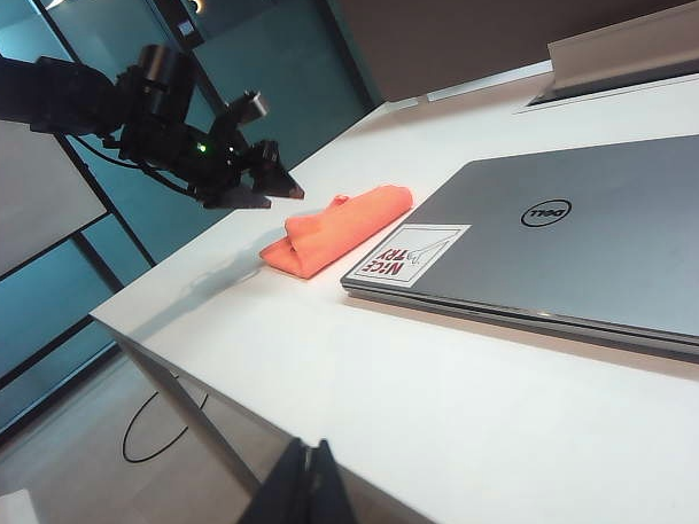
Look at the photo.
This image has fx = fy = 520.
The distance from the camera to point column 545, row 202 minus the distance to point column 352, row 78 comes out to -352 cm.
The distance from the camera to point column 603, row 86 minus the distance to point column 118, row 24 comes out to -224 cm.
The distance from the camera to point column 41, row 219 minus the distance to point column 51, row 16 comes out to -75 cm.
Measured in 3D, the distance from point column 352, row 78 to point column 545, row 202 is 377 cm.
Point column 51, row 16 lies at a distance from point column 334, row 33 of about 187 cm.
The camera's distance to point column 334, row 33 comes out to 384 cm.
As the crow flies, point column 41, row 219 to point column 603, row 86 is 192 cm.
